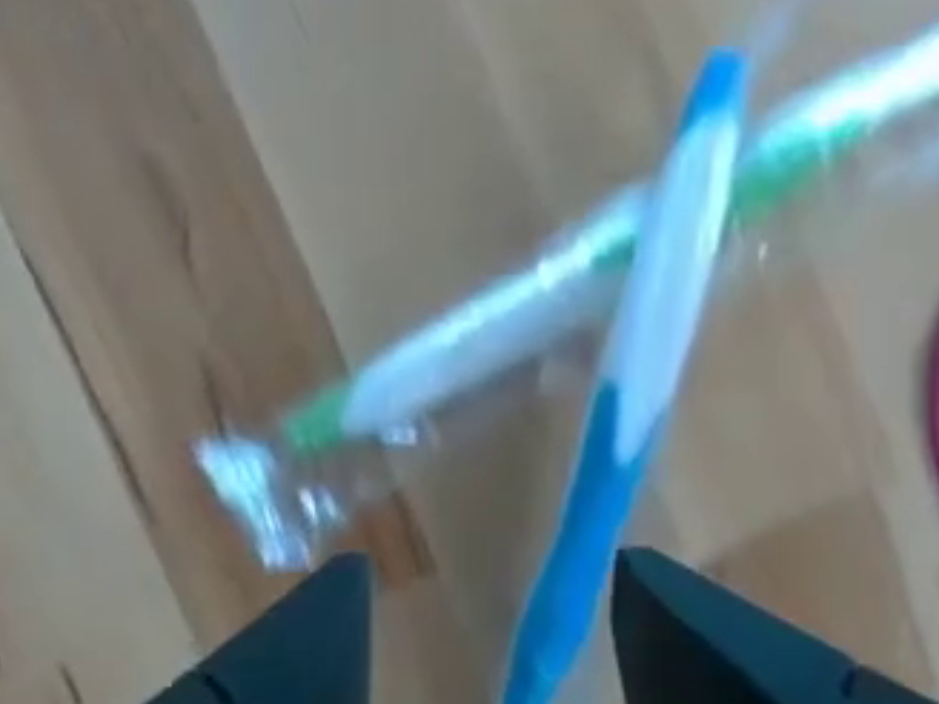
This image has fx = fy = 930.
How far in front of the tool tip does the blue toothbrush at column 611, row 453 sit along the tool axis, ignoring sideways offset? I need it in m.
0.038 meters
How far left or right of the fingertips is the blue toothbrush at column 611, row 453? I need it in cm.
right: 1.9 centimeters
